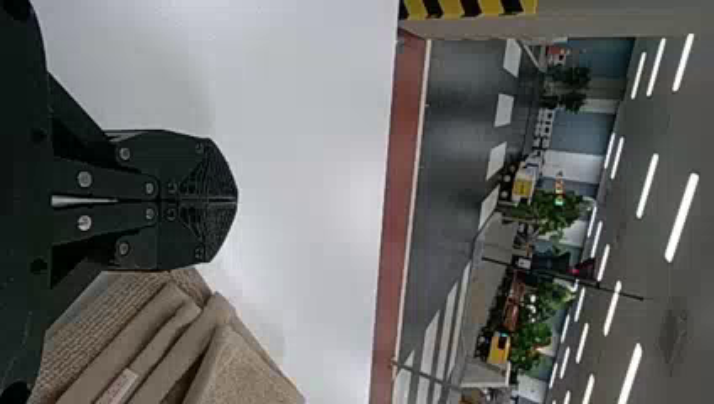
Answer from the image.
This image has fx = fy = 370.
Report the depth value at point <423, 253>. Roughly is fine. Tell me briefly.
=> It's roughly 3.9 m from the lens.
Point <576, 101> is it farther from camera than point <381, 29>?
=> yes
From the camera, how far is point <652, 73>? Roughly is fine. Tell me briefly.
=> Estimated at 8.3 m.
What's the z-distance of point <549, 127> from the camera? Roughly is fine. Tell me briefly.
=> 13.4 m from the camera.
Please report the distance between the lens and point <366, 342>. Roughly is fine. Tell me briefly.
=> I'd say 0.6 m.
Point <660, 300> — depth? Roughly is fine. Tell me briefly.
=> Roughly 5.2 m.
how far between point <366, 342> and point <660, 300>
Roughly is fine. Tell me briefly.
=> ~6.5 m
